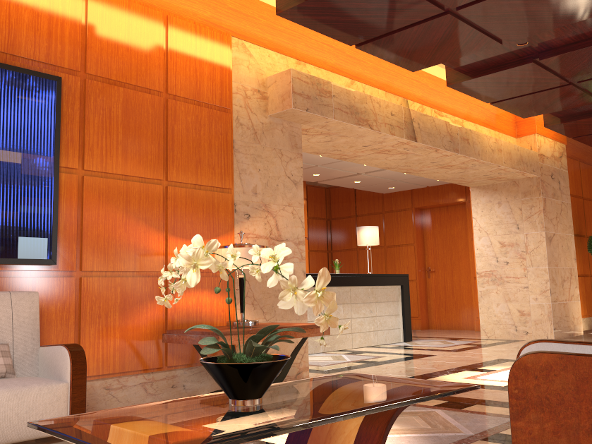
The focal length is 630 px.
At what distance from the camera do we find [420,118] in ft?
26.6

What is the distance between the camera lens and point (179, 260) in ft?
7.17

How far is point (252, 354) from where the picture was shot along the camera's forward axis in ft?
7.29

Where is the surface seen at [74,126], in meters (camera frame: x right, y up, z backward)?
(-1.75, 0.75, -4.89)

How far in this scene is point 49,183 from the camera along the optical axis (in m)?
4.64

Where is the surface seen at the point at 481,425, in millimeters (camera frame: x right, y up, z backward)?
(1201, -1314, -4128)

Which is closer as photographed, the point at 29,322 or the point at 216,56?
the point at 29,322

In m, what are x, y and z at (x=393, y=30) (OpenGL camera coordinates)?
(0.91, 1.79, -5.80)

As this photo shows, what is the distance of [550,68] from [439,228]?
23.4ft

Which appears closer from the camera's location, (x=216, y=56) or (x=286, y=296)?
(x=286, y=296)

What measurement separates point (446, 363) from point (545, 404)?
492cm

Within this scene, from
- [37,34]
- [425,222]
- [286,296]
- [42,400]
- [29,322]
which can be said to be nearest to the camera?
[286,296]

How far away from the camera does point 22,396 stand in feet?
12.1

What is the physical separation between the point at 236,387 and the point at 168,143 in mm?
3704

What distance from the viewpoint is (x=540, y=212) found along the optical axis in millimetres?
10742

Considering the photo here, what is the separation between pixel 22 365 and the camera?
4.10m

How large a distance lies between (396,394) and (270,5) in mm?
5336

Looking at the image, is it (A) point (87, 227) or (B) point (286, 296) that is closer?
(B) point (286, 296)

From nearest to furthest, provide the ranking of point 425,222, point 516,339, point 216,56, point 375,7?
point 375,7 → point 216,56 → point 516,339 → point 425,222

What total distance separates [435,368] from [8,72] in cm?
525

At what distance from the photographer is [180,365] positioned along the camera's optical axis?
5444 millimetres

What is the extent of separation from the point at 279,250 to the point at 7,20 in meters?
3.60

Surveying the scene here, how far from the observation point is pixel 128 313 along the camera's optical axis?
509 cm
